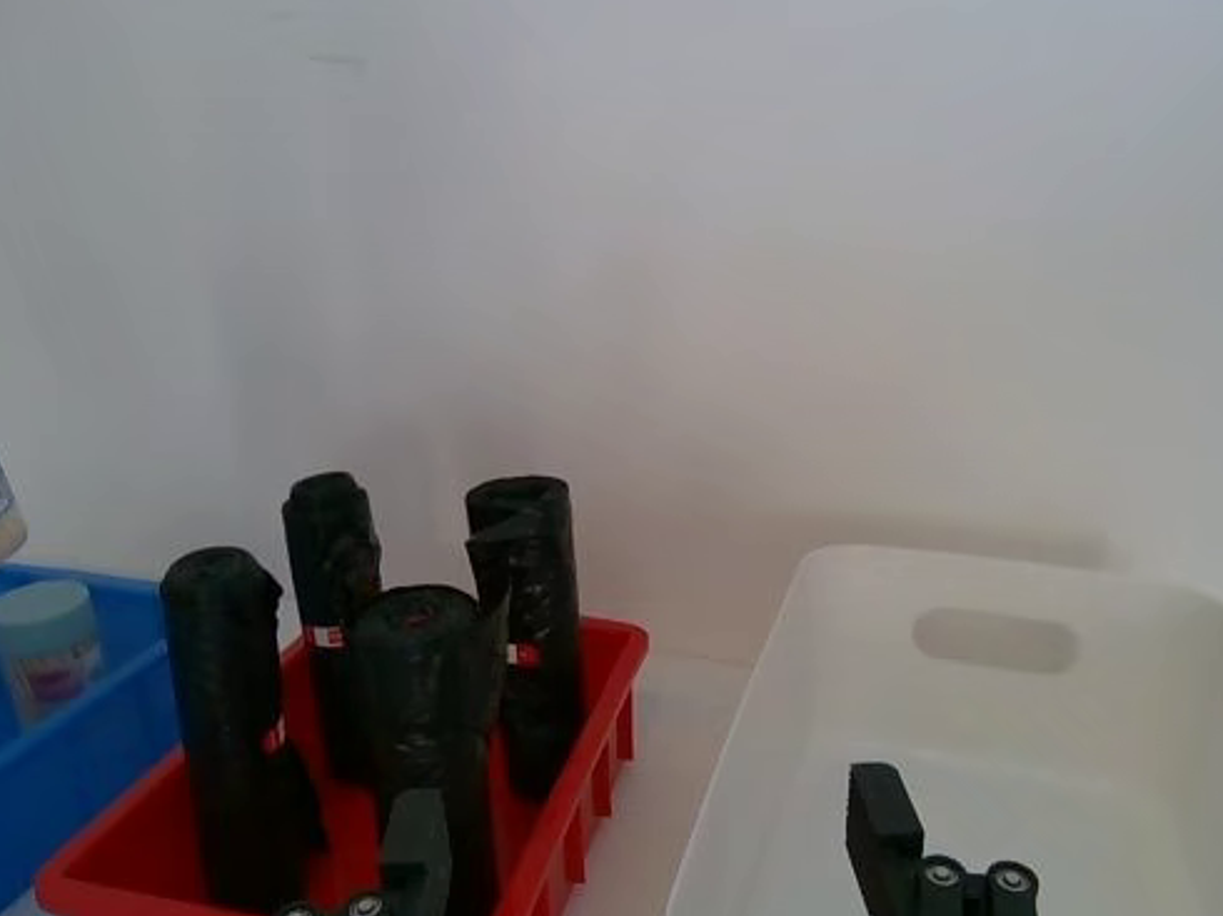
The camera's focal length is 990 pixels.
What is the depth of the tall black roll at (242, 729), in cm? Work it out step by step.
Real size: about 3.7 cm
Endpoints: (183, 740), (281, 723)
Size in the image = sqrt((281 - 183)^2 + (740 - 723)^2) = 99 px
Depth = focal length * real size / size in the image = 990 * 3.7 / 99 = 37.0 cm
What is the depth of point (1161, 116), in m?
0.449
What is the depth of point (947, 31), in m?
0.461
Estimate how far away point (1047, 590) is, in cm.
47.8
